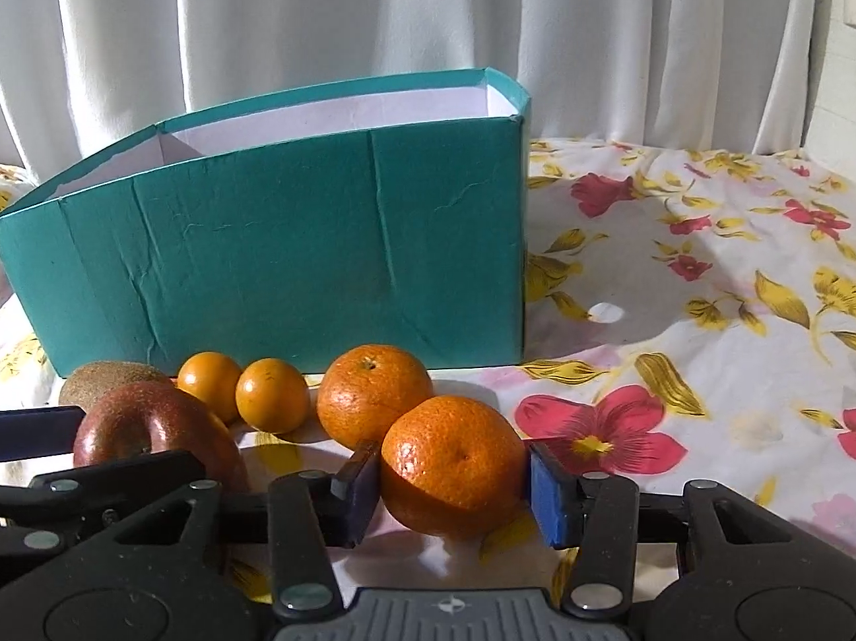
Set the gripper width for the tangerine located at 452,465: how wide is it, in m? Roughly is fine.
Around 0.04 metres, I'd say.
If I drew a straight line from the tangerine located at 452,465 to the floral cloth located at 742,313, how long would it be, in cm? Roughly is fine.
Roughly 21 centimetres in a straight line.
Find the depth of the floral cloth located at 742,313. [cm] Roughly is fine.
Its depth is about 24 centimetres.
